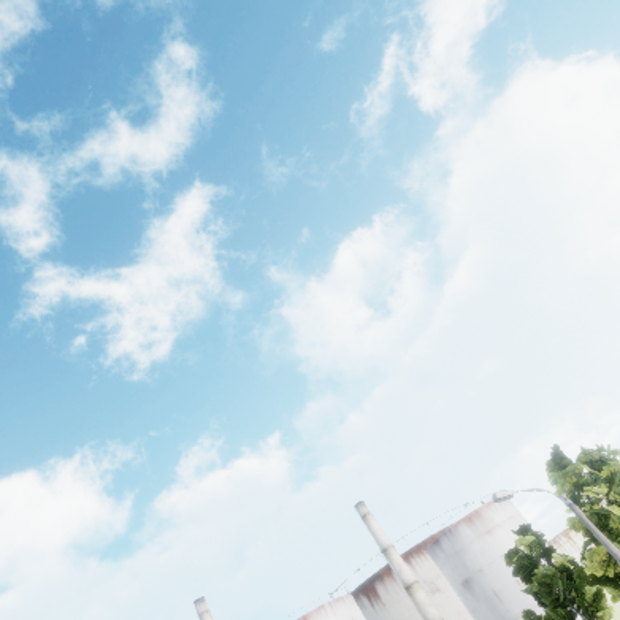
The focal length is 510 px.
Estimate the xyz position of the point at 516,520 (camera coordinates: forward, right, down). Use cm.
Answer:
(6513, 2534, 2729)

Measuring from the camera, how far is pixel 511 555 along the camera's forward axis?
35303mm

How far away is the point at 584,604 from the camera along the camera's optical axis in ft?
105

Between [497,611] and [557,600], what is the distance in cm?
3228

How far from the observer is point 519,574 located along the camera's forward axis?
34457mm

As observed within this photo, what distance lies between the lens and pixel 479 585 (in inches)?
2420

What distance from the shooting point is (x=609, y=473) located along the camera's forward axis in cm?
2509

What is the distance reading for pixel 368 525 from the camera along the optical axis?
65350 mm

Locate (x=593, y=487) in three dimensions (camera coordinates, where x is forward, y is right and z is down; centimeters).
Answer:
(2431, 1285, 848)

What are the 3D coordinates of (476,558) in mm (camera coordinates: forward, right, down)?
(62395, 19765, 31065)

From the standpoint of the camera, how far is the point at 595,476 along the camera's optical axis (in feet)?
82.2

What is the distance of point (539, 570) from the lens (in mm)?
33812

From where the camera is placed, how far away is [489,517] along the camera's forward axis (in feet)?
212
